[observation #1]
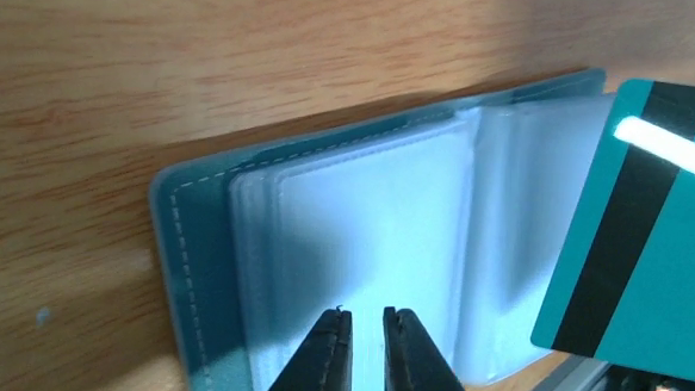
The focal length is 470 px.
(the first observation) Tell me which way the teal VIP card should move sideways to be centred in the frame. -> left
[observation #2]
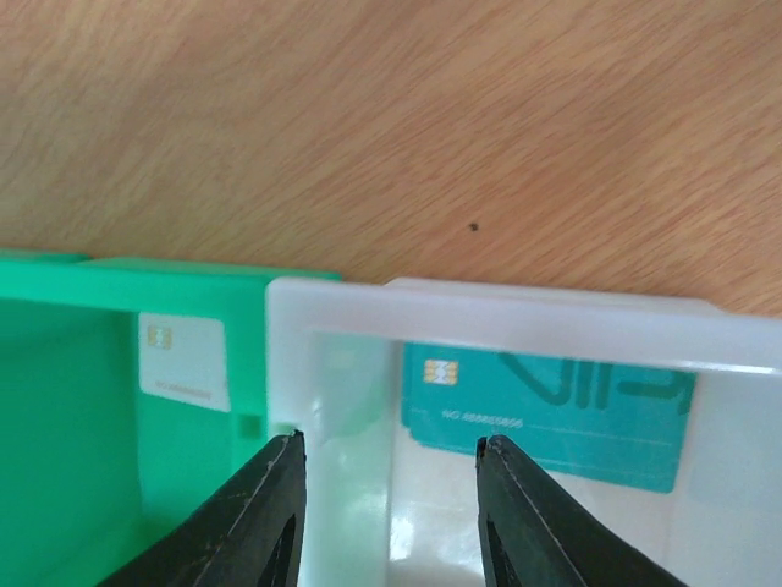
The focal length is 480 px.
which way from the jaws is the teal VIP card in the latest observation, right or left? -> right
